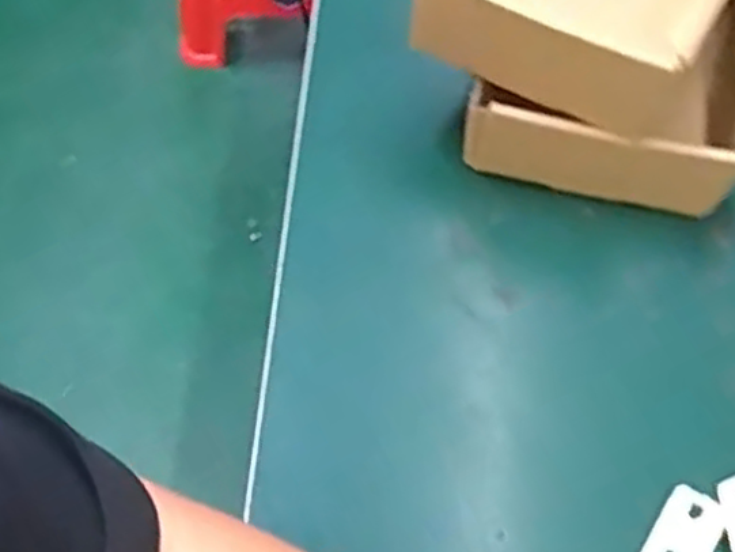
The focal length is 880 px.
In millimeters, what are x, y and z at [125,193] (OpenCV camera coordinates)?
(-376, -128, 1356)

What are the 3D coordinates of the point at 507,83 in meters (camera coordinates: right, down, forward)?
(0.068, -0.094, 0.454)

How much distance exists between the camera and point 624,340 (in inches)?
18.65

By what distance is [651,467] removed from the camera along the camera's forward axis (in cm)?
44.5

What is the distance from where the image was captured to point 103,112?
4.684 feet

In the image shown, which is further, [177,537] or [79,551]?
[177,537]

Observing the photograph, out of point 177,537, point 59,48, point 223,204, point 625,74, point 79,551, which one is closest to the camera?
point 79,551

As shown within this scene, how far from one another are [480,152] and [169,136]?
0.99 meters

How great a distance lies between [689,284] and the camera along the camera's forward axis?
48.2 cm

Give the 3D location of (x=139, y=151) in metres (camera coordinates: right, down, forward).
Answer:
(-0.363, -0.197, 1.394)

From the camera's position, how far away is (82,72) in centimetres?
149.4

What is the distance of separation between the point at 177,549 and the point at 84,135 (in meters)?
1.19

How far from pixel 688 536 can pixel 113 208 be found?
110.0 cm

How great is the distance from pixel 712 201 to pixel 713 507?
0.16 metres

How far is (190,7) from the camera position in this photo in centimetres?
144.0

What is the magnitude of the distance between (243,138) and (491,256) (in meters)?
0.96

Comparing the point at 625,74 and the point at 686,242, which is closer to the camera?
the point at 625,74

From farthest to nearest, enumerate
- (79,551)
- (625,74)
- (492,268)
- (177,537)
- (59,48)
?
(59,48) → (492,268) → (625,74) → (177,537) → (79,551)

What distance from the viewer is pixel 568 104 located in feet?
1.50

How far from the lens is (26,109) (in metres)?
1.45

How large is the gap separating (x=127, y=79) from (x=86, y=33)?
163 mm

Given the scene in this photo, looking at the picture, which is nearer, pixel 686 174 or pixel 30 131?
pixel 686 174

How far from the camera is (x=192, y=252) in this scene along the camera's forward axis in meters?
1.31
